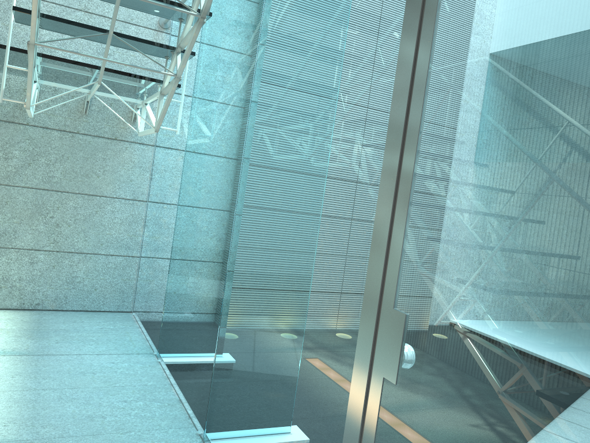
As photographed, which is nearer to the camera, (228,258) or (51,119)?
(228,258)

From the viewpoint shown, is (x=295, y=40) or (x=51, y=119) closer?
(x=295, y=40)

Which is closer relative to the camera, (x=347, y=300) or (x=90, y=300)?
(x=347, y=300)

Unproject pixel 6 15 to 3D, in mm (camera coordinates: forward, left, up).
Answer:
(3210, 1813, 1180)

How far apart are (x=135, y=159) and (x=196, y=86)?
1.08m

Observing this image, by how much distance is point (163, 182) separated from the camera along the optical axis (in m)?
3.23

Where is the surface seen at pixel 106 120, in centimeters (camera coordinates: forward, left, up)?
(351, 130, 57)

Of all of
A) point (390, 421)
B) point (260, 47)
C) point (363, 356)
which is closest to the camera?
point (390, 421)

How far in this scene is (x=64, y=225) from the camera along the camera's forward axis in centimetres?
345

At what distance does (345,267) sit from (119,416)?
1.42m

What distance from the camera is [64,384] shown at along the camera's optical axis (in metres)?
2.34

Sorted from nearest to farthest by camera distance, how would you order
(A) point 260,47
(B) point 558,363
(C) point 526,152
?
(B) point 558,363 → (C) point 526,152 → (A) point 260,47

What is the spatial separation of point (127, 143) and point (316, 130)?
247 cm

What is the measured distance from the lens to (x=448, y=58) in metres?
0.99

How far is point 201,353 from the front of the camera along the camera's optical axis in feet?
7.04

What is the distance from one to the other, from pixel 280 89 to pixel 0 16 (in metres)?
2.45

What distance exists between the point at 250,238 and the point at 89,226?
2122 millimetres

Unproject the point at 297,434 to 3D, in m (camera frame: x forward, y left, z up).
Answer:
(1.35, -0.01, -0.61)

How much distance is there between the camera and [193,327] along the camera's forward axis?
2.30 meters

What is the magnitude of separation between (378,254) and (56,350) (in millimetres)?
2303

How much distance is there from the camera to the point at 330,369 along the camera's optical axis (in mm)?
1244

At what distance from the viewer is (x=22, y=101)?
2.51 m

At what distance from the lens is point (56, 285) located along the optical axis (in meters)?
3.46
